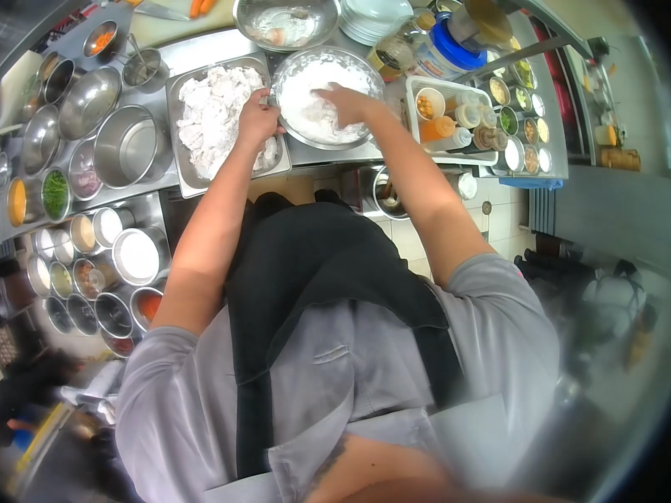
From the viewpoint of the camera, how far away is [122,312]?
625 millimetres

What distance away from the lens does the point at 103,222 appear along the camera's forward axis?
1.668 ft

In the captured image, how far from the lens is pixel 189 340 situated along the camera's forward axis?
9.18 inches

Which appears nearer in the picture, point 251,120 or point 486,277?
point 486,277

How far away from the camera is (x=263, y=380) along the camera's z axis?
0.601ft

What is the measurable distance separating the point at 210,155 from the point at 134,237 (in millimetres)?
296

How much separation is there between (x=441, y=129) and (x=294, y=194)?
95.4 centimetres

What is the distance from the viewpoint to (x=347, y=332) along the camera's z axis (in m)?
0.230

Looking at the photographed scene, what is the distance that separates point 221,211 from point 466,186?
58.05 inches

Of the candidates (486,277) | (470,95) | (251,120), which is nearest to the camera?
(486,277)

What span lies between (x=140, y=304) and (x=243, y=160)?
53.7 cm

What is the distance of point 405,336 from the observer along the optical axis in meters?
0.210

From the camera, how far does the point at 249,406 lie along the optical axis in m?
0.166

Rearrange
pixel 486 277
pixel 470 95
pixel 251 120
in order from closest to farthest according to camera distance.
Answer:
pixel 486 277 < pixel 251 120 < pixel 470 95

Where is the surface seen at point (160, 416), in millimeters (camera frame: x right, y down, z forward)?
(-136, 138, 140)

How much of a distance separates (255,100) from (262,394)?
0.487 metres

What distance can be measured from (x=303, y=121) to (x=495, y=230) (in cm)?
191.8

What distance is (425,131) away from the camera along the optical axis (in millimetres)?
571

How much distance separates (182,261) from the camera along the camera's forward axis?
1.133 feet

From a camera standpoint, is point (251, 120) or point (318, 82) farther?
point (318, 82)

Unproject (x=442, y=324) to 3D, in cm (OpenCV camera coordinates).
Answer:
(9.6, 6.5, 20.9)

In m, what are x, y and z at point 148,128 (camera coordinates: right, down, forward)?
(-0.500, -0.332, 0.499)
